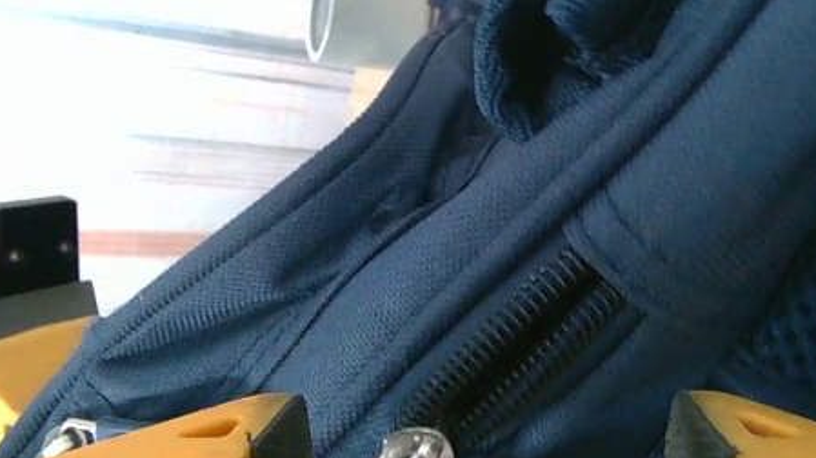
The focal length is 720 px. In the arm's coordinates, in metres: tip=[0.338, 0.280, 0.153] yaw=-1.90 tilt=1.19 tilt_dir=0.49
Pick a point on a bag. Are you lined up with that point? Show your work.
Bag: pixel (555, 229)
Where the gripper would land if it went straight down: (603, 417)
Error right in the image ≈ 0.003 m
Error up in the image ≈ 0.026 m
Image right, in the arm's axes = (cos(yaw), sin(yaw)) = (cos(-1.90), sin(-1.90)) = (-0.323, -0.946)
Image up, in the arm's axes = (-sin(yaw), cos(yaw)) = (0.946, -0.323)
Move = error right × image right + error up × image up = 0.003 × (-0.323, -0.946) + 0.026 × (0.946, -0.323) = (0.024, -0.011) m
New position = tip + move = (0.338, 0.280) + (0.024, -0.011) = (0.362, 0.269) m
Length of the move = √(0.024² + (-0.011)²) = 0.026 m
Lined up (within 0.02 m)? 0.026 ≥ 0.02, so no
